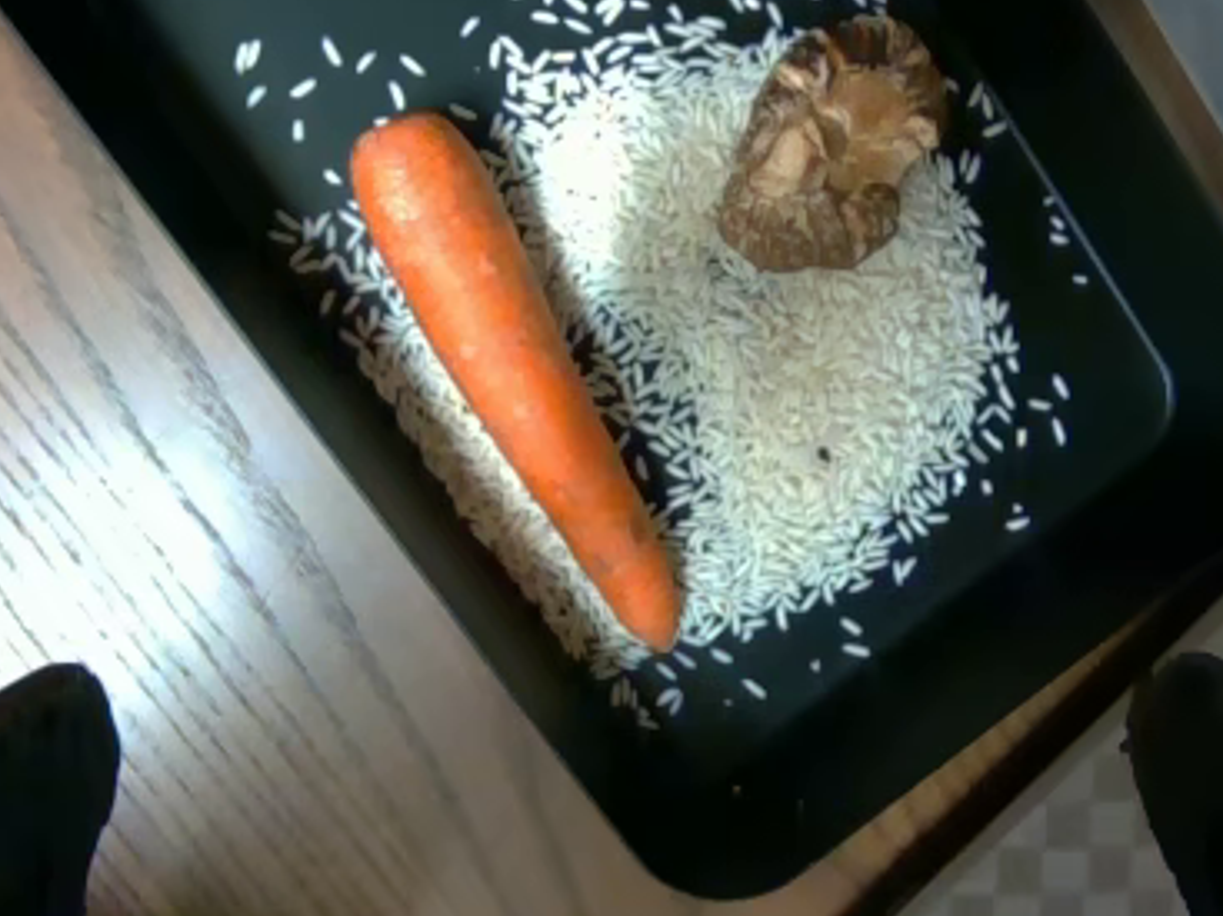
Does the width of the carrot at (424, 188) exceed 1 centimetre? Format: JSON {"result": true}
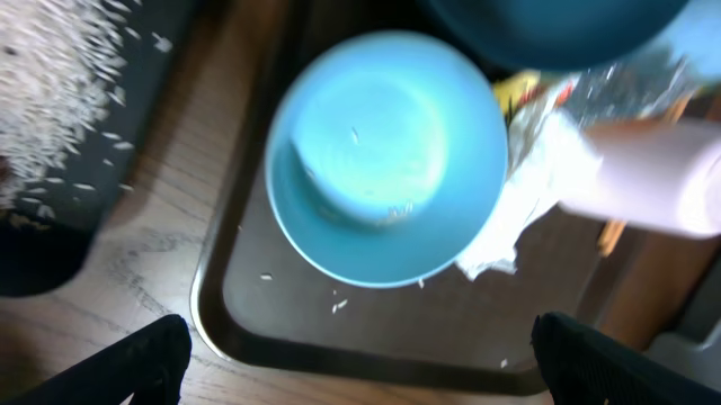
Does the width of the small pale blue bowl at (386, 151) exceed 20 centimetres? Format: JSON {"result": false}
